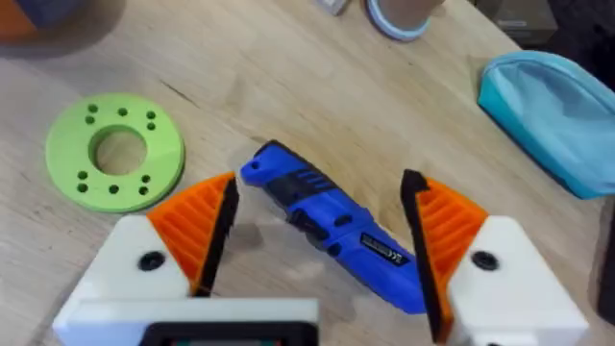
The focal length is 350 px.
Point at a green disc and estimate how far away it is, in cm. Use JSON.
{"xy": [106, 113], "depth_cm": 25.4}
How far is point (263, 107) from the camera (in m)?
0.320
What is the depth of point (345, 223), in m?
0.256
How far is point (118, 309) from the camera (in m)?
0.104
